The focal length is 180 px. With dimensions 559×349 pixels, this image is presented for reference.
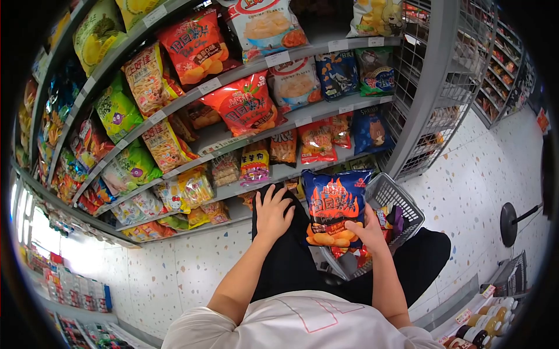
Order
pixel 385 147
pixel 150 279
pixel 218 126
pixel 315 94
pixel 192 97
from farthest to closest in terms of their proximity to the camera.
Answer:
pixel 150 279 > pixel 385 147 > pixel 218 126 > pixel 315 94 > pixel 192 97

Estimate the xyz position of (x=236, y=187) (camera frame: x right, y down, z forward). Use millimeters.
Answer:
(-198, 57, 743)

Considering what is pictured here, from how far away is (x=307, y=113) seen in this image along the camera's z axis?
0.534 metres

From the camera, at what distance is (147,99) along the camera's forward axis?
12.38 inches

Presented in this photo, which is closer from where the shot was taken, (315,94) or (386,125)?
(315,94)

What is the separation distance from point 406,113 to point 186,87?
68.8cm

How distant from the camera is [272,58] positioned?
0.335 meters

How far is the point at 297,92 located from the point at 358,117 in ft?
0.938

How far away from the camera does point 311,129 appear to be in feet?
2.223

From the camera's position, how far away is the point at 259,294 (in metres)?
0.440

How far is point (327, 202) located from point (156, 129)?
534 mm

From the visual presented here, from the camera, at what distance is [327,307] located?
230 millimetres

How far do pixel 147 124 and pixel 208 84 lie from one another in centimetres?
21.2

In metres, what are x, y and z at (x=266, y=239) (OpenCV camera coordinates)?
(-0.041, 0.165, 0.432)

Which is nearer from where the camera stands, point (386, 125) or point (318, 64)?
point (318, 64)

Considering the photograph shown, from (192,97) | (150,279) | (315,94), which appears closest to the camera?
(192,97)

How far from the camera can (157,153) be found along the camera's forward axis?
49.0 centimetres

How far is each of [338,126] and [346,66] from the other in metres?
0.264

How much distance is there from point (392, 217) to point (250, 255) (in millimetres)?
701

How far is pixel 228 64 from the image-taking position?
31.7 centimetres

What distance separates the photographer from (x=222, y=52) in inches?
11.42

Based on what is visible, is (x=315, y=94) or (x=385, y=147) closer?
(x=315, y=94)

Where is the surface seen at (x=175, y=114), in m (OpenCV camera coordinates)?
(-0.370, -0.206, 0.514)
